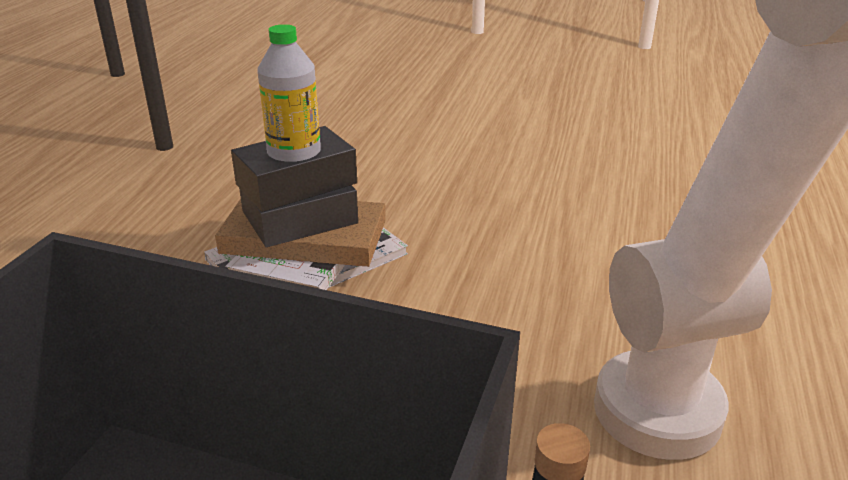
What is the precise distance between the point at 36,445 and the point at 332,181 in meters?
0.427

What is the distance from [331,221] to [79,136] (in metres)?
0.617

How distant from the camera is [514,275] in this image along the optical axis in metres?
0.969

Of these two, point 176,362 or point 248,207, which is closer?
point 176,362

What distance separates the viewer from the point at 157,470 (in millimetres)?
703

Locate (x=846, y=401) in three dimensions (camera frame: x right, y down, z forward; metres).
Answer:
(0.434, 0.166, 0.785)

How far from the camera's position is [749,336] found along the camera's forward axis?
87.1 centimetres

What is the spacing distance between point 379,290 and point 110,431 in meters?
0.342

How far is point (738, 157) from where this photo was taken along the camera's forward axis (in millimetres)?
533

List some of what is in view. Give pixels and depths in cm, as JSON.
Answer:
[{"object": "bottle", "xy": [288, 98], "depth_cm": 84.8}]

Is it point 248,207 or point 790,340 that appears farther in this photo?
point 248,207

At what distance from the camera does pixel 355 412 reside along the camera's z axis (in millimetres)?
622

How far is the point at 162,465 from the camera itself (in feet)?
2.321

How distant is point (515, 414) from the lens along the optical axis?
30.22 inches

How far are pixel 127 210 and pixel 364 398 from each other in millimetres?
640

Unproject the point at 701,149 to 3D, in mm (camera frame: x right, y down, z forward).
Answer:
(463, -151, 1273)

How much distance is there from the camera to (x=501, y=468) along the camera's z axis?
0.573m

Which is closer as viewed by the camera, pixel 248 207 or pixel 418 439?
pixel 418 439
